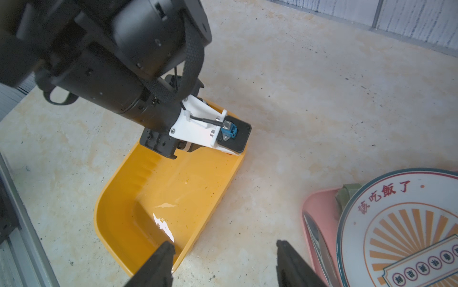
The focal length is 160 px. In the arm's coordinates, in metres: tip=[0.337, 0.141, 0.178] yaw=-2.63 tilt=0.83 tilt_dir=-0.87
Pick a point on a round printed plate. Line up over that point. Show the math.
Round printed plate: at (398, 230)
Where the gripper would land: (248, 226)
Error right in the image ≈ 0.187 m
Error up in the image ≈ 0.000 m
Image right, in the arm's axes = (cos(yaw), sin(yaw)) = (cos(-2.63), sin(-2.63)) = (-0.872, -0.490)
Image up, in the arm's axes = (-sin(yaw), cos(yaw)) = (0.490, -0.872)
Move = error right * image right + error up * image up = 0.187 * (-0.872, -0.490) + 0.000 * (0.490, -0.872) = (-0.163, -0.092) m
Target = tip + move = (0.337, 0.141) + (-0.163, -0.092) = (0.174, 0.049) m
Distance to move = sqrt((-0.163)^2 + (-0.092)^2) = 0.187 m
Lined up already (within 0.02 m)? 0.187 >= 0.02, so no
